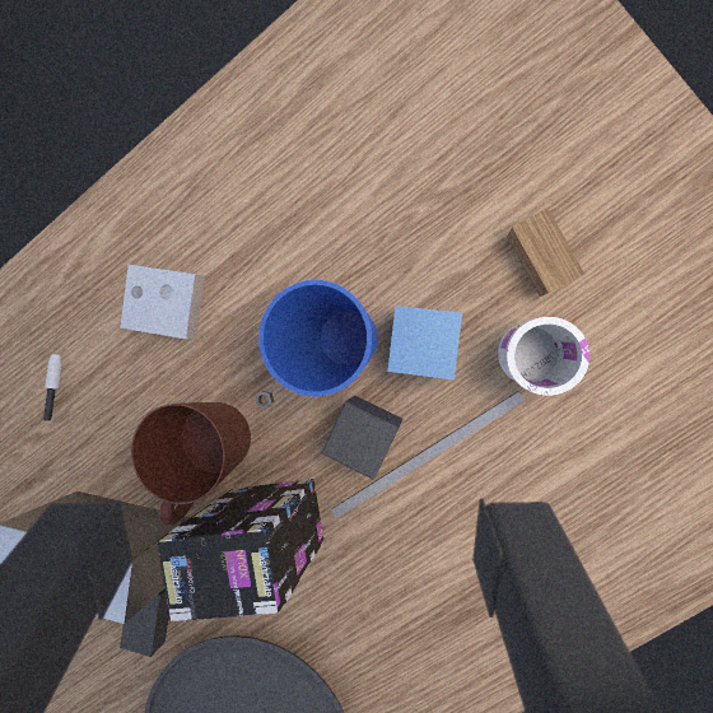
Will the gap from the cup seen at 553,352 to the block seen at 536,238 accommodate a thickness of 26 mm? no
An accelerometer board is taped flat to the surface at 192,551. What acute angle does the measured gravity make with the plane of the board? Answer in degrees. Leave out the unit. 90
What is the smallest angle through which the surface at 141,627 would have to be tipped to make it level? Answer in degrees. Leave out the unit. 0
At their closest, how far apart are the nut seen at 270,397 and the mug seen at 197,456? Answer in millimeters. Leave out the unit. 17
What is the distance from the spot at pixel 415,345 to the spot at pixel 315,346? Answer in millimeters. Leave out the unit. 84
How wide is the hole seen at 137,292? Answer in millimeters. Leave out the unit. 11
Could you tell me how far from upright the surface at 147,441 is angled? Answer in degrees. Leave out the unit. 5
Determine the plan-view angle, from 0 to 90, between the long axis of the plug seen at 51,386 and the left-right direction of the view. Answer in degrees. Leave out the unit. 80
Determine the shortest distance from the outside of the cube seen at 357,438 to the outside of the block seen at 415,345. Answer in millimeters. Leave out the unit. 34
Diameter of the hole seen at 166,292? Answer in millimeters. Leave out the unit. 12
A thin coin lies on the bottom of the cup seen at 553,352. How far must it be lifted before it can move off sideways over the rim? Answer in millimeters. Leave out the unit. 66
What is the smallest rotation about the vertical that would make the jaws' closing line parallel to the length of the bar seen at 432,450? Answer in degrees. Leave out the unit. 34
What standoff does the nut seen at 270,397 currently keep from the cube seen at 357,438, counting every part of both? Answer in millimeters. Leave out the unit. 59
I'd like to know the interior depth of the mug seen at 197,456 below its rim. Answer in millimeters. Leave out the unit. 59
